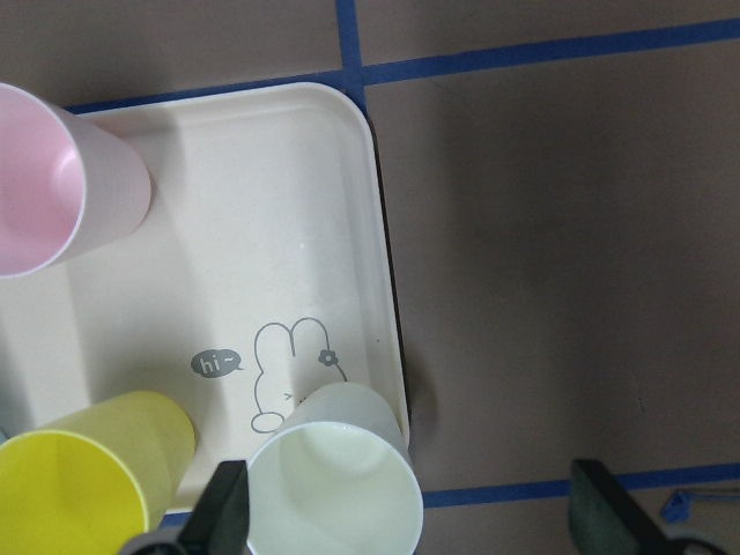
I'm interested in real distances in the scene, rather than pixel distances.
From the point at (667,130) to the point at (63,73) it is 31.9 cm.
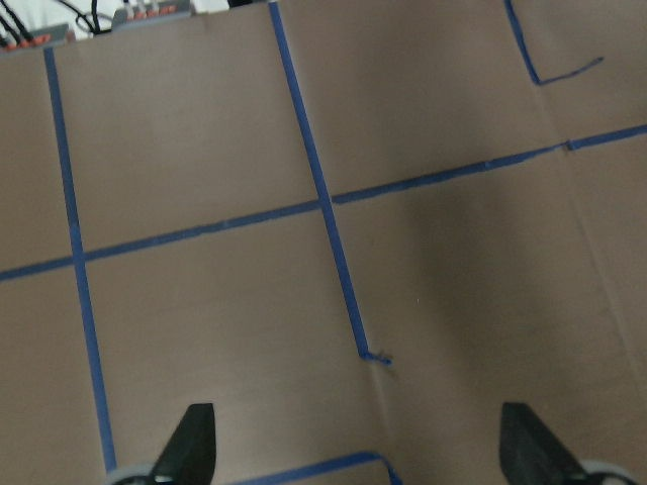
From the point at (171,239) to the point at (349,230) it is 17.0 cm.
